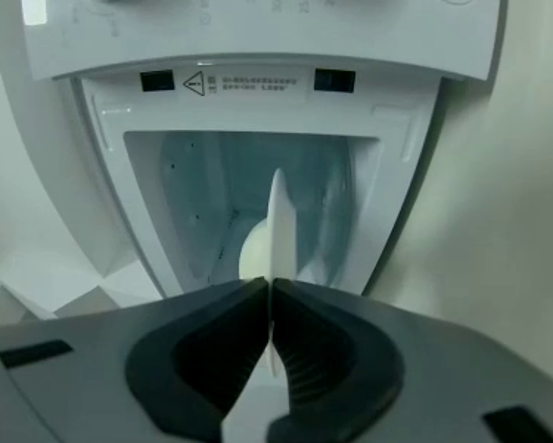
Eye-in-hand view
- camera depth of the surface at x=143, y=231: 19.3cm
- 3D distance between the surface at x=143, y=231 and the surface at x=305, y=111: 17.7cm
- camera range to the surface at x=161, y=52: 6.9cm
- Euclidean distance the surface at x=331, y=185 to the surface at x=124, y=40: 24.2cm
